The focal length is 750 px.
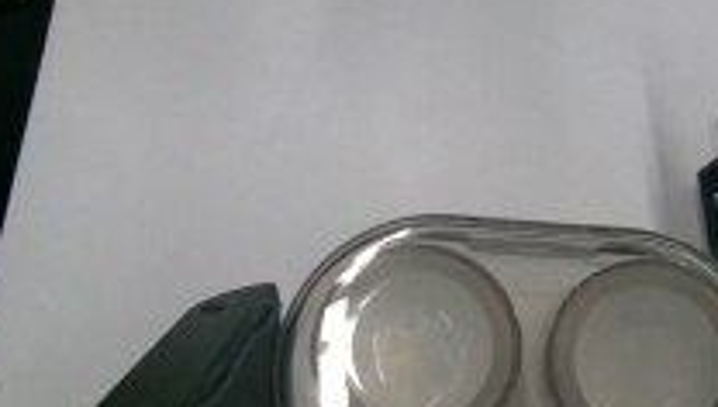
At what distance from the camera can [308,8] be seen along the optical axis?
22.6cm

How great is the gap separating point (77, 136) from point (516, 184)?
114mm

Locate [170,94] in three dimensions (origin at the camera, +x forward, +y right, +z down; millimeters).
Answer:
(210, -48, -28)

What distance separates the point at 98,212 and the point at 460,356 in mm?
132

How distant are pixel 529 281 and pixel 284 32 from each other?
150mm

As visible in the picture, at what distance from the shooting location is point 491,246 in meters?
0.090

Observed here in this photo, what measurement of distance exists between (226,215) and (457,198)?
2.35 inches

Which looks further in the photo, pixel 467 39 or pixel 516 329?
pixel 467 39

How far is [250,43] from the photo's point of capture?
0.219m

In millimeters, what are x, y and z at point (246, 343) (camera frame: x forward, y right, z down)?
(84, -12, 16)

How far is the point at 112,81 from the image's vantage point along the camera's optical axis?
21.0 centimetres

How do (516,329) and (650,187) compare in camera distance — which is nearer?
(516,329)

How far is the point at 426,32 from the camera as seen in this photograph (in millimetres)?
225

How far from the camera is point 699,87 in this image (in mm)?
224

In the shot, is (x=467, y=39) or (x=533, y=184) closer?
(x=533, y=184)

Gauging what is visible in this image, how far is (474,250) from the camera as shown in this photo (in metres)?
0.090

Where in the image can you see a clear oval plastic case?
(526, 388)

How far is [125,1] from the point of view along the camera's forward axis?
0.731ft
